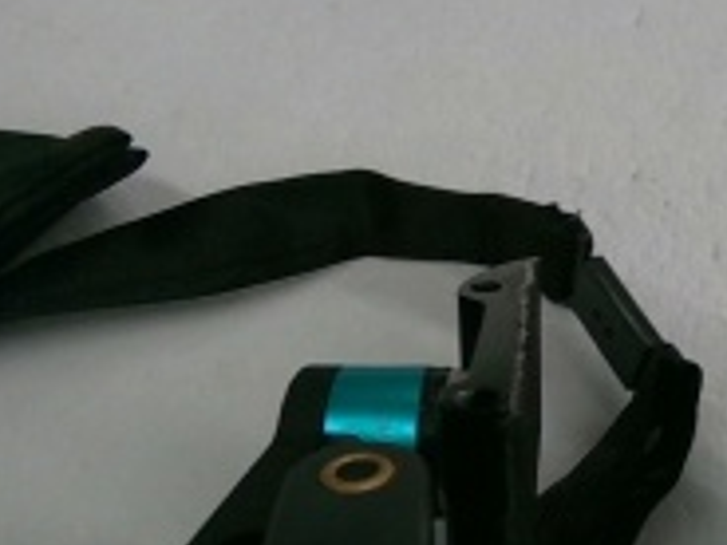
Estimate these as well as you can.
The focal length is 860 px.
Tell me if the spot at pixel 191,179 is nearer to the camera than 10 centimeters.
No
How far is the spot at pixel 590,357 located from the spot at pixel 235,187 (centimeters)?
Straight line: 6.6 centimeters.
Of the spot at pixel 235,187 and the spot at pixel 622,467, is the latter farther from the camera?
No
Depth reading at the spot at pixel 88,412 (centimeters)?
I'd say 13.2 centimeters.
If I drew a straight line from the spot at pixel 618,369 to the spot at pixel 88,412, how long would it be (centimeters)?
It's about 7.5 centimeters.
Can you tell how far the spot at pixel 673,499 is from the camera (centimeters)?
10.7 centimeters, roughly.
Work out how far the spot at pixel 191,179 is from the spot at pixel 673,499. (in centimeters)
~9.3 centimeters
